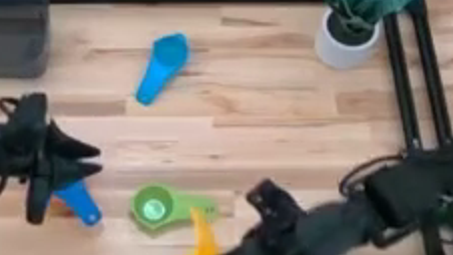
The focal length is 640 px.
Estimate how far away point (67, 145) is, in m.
0.853
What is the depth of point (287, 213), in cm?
78.8
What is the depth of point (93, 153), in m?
0.862
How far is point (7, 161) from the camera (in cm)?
80.0
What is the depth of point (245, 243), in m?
0.736
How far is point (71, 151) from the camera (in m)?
0.860
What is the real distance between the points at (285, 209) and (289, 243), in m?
0.041
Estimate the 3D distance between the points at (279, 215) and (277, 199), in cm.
2.5
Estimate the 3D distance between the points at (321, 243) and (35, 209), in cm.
33.1
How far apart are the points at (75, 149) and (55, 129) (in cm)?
4.1
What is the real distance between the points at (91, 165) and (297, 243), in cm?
27.7
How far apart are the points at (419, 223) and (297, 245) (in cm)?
14.2
